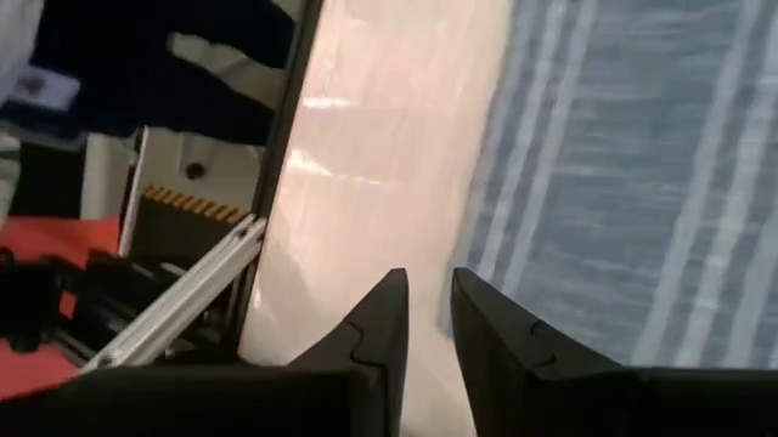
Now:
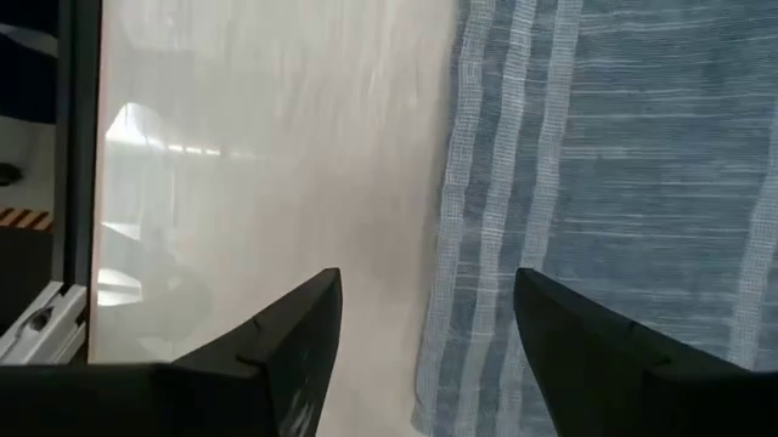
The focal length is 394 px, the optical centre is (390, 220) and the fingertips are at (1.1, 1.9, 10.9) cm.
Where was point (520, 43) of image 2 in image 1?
[535, 99]
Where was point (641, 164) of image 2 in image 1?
[604, 180]
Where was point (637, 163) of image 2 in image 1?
[601, 179]
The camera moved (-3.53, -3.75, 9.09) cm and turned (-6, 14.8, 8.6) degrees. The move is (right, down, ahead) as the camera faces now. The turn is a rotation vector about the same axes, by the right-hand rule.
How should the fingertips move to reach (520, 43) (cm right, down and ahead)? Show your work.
In image 1: (535, 99)
Lens distortion: small
With the camera's turn undone = (535, 99) rotated by (6, -14.8, -8.6) degrees = (409, 47)
Parallax in x = 409 − 520 = -111 px
Pixels from centre = 409 − 390 = 19 px
Depth = (focal length × move right − pixels from centre × move ahead) ÷ parallax = (394 × (-3.53) − 19 × 9.09) ÷ (-111) = (-1390.82 − 172.71) ÷ (-111) = -1563.53 ÷ (-111) = 14.1 cm
Right of the camera = (x − centre x) × depth ÷ focal length = (520 − 390) × 14.1 ÷ 394 = 4.7 cm
Down from the camera = (y − centre y) × depth ÷ focal length = (43 − 220) × 14.1 ÷ 394 = -6.3 cm
Offset = (right, down, depth) − fingertips = (4.7, -6.3, 14.1) − (1.1, 1.9, 10.9) = (3.6, -8.2, 3.2) cm
Between the fingers? no
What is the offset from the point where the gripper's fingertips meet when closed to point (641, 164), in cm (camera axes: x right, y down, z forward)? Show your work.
In image 1: (604, 180)
Lens distortion: small
With the camera's turn undone = (604, 180) rotated by (6, -14.8, -8.6) degrees = (479, 121)
Parallax in x = 479 − 641 = -162 px
Pixels from centre = 479 − 390 = 89 px
Depth = (focal length × move right − pixels from centre × move ahead) ÷ parallax = (394 × (-3.53) − 89 × 9.09) ÷ (-162) = (-1390.82 − 809.01) ÷ (-162) = -2199.83 ÷ (-162) = 13.6 cm
Right of the camera = (x − centre x) × depth ÷ focal length = (641 − 390) × 13.6 ÷ 394 = 8.7 cm
Down from the camera = (y − centre y) × depth ÷ focal length = (164 − 220) × 13.6 ÷ 394 = -1.9 cm
Offset = (right, down, depth) − fingertips = (8.7, -1.9, 13.6) − (1.1, 1.9, 10.9) = (7.6, -3.8, 2.7) cm
Between the fingers? no
